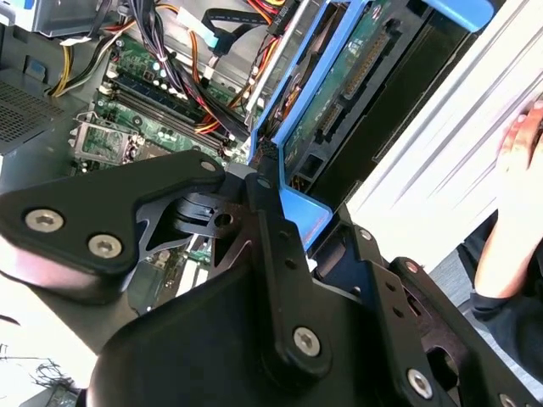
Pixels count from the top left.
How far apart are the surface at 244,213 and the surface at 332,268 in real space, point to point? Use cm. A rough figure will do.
About 4 centimeters.
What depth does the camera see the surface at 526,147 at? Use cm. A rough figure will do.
Its depth is about 39 centimeters.
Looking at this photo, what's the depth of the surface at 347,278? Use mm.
Approximately 108 millimeters.
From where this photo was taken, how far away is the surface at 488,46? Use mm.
Around 369 millimeters.
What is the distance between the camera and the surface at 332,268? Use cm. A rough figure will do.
It's about 12 centimeters away.
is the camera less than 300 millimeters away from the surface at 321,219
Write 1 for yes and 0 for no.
1
